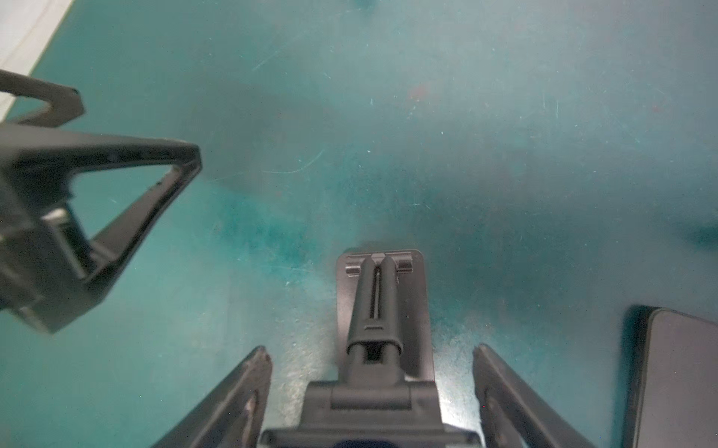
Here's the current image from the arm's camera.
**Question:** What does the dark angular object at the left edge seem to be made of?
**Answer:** Probably black plastic or metal

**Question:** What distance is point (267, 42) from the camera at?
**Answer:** About 26.4 cm

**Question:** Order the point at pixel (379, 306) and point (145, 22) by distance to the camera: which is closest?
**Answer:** The point at pixel (379, 306)

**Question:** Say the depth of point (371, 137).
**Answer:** About 22.9 cm

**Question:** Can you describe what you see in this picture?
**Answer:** My gripper's fingers are at the bottom, around a black and grey object with a hinged arm and a flat rectangular base, on a scuffed green surface with a dark angular object at the left and a flat dark item at the right.

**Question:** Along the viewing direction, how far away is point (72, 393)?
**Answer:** About 21.0 cm

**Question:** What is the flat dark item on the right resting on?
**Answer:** The green surface

